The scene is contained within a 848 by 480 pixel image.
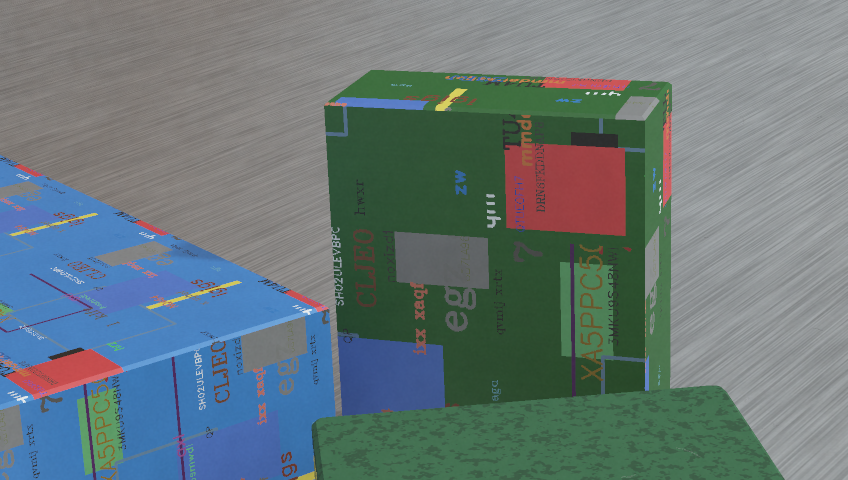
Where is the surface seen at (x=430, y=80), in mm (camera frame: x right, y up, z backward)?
(2, 38, -434)

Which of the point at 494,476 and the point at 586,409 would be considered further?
the point at 586,409

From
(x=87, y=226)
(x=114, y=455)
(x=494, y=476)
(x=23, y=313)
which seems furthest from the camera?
(x=87, y=226)

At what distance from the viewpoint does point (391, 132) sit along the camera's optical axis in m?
0.42

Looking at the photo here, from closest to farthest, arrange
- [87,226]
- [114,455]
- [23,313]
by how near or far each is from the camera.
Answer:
[114,455] < [23,313] < [87,226]

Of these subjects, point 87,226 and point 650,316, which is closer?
point 650,316

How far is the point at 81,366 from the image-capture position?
1.243 ft

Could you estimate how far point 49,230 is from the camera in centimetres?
46.3

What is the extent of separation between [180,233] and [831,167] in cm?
23.3

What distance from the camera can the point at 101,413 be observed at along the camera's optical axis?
1.235 feet

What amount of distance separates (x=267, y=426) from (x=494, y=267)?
0.207 ft

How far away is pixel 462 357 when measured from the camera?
430 mm

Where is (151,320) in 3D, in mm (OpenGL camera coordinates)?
(-59, -18, -402)

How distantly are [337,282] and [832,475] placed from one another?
0.411 feet

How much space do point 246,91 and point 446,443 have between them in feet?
1.46

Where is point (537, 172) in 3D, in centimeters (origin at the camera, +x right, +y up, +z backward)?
(2.5, 1.5, -40.9)

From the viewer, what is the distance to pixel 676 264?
22.61 inches

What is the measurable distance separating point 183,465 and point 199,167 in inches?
12.27

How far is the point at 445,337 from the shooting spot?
429 mm

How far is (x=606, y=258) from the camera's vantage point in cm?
41.0

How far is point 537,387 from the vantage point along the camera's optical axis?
42.6 centimetres

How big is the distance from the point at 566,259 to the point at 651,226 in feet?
0.07

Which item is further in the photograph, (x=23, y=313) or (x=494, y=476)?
(x=23, y=313)
